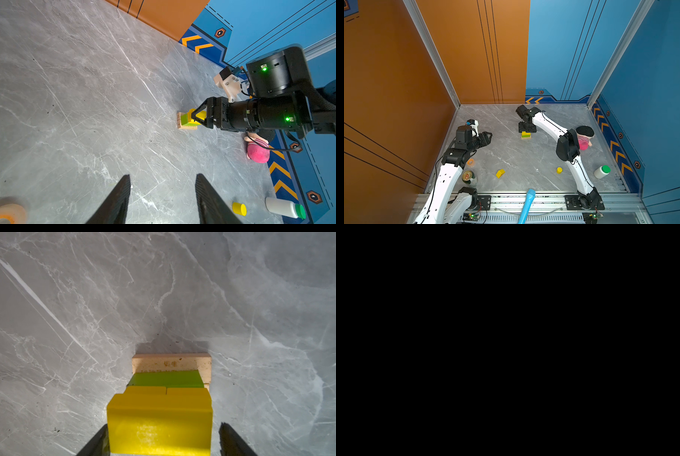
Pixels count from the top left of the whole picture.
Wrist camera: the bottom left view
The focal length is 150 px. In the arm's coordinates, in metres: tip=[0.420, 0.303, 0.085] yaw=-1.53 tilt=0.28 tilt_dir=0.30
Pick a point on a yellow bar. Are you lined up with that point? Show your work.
Yellow bar: at (158, 439)
Where the gripper would land: (165, 431)
Offset right in the image ~ -0.004 m
Offset up in the image ~ 0.002 m
Image right, in the arm's axes = (cos(yaw), sin(yaw)) = (cos(-1.53), sin(-1.53)) = (0.041, -0.999)
Image up, in the arm's axes = (-sin(yaw), cos(yaw)) = (0.999, 0.041)
Move = offset right * image right + offset up * image up = -0.004 * (0.041, -0.999) + 0.002 * (0.999, 0.041) = (0.002, 0.004) m
Goal = tip + move = (0.420, 0.303) + (0.002, 0.004) = (0.422, 0.307) m
Length of the move = sqrt(0.002**2 + 0.004**2) = 0.004 m
Lined up (within 0.02 m)? 0.004 < 0.02, so yes
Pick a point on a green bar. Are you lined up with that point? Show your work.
Green bar: at (166, 379)
Where the gripper would land: (165, 431)
Offset right in the image ~ -0.002 m
Offset up in the image ~ 0.017 m
Image right, in the arm's axes = (cos(yaw), sin(yaw)) = (cos(-1.53), sin(-1.53)) = (0.041, -0.999)
Image up, in the arm's axes = (-sin(yaw), cos(yaw)) = (0.999, 0.041)
Move = offset right * image right + offset up * image up = -0.002 * (0.041, -0.999) + 0.017 * (0.999, 0.041) = (0.017, 0.003) m
Goal = tip + move = (0.420, 0.303) + (0.017, 0.003) = (0.437, 0.306) m
Length of the move = sqrt(0.017**2 + 0.003**2) = 0.017 m
Lined up (within 0.02 m)? 0.017 < 0.02, so yes
